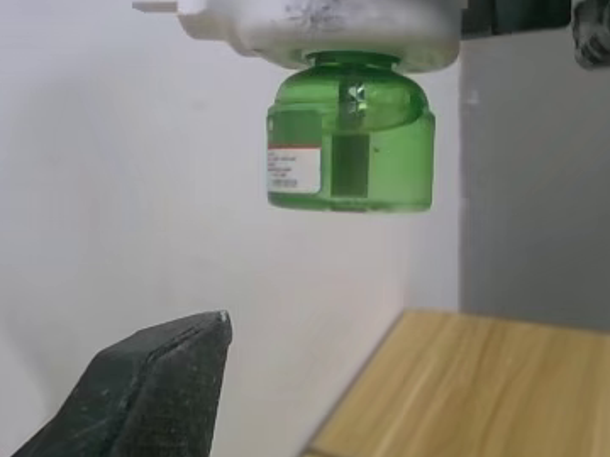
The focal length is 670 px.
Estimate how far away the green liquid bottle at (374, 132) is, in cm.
14.8
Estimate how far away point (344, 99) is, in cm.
13.8
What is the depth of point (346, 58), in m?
0.139
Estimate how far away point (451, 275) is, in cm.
79.0
